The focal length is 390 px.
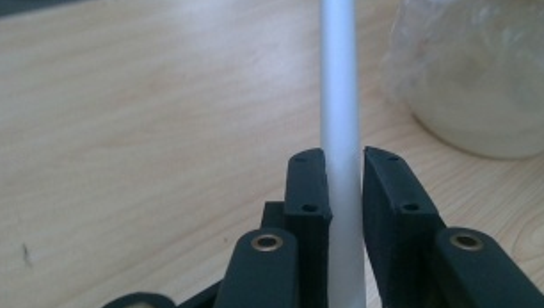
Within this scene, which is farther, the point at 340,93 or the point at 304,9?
the point at 304,9

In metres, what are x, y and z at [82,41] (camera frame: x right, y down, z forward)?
(-0.181, -0.108, 0.387)

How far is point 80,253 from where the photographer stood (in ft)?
0.768

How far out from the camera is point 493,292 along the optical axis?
5.4 cm

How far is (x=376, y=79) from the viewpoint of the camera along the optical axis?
1.151ft

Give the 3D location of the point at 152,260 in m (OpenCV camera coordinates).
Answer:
(-0.070, 0.063, 0.230)

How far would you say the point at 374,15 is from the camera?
16.97 inches

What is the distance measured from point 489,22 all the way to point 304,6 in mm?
259

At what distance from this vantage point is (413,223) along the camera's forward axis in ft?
0.237

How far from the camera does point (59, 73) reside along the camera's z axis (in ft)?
1.154

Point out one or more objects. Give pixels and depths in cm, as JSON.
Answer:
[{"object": "white stick", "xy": [340, 125], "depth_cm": 10.4}]

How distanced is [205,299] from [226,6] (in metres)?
0.420

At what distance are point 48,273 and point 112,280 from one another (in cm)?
3.7

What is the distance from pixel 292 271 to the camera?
62 mm

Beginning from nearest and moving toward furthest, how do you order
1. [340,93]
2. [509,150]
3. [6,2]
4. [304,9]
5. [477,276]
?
[477,276], [340,93], [509,150], [304,9], [6,2]

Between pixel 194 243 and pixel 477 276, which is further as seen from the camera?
pixel 194 243

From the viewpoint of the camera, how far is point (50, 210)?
0.255m

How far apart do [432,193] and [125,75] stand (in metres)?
0.273
